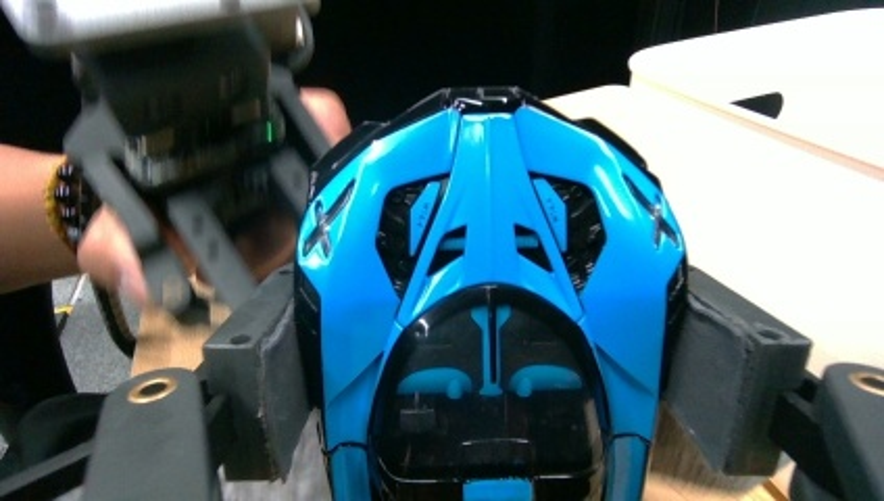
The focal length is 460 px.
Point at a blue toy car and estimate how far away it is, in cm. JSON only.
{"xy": [493, 268], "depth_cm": 7.0}
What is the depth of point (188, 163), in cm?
13.6
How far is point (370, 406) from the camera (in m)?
0.074
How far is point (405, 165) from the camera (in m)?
0.070
